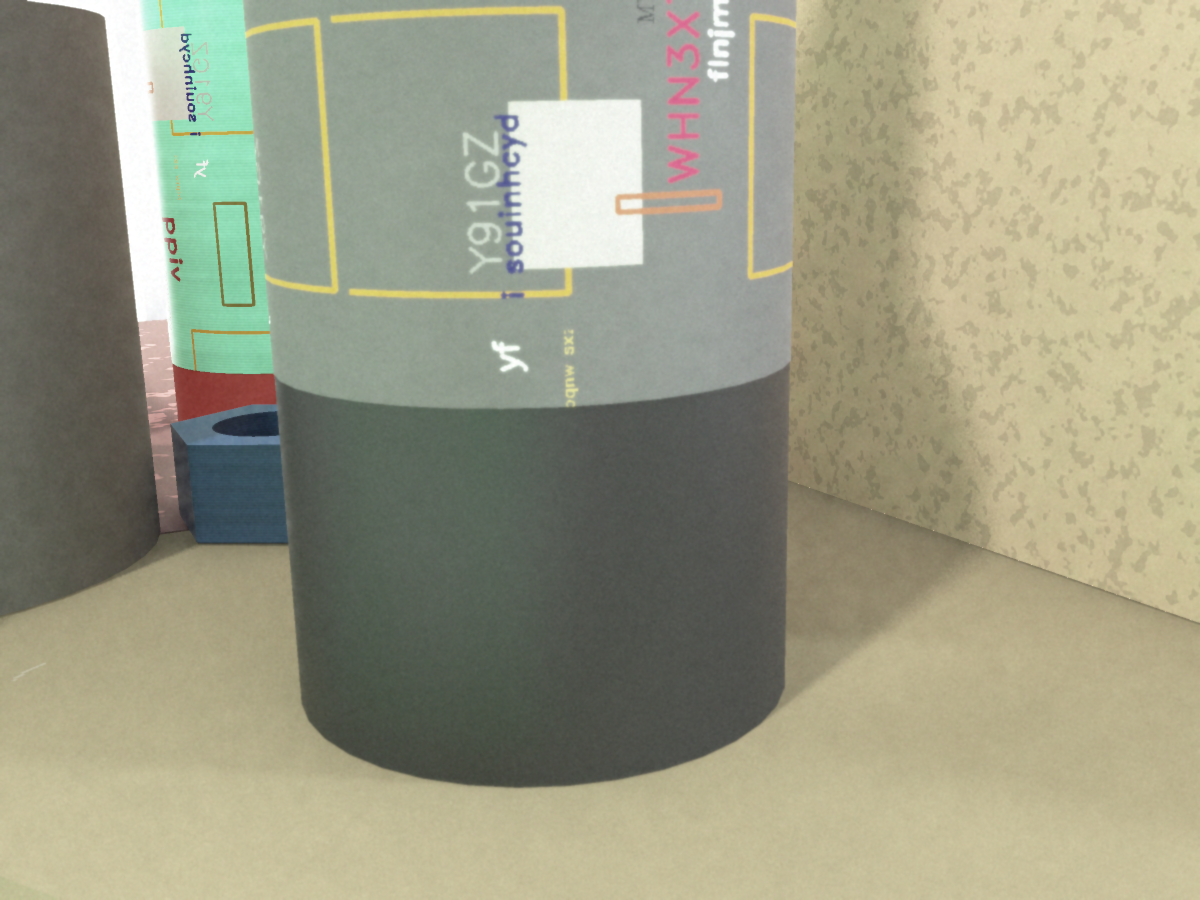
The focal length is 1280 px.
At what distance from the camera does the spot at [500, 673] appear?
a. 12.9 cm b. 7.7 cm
a
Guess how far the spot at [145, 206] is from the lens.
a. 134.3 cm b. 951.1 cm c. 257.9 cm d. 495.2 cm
d
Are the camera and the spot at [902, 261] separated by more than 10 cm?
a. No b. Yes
b
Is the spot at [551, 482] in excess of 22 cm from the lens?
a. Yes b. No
b
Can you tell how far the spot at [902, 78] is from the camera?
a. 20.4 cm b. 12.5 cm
a
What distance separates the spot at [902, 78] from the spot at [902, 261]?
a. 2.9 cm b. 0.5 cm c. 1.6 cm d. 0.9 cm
a
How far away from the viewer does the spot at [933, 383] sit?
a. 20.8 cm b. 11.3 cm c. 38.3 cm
a
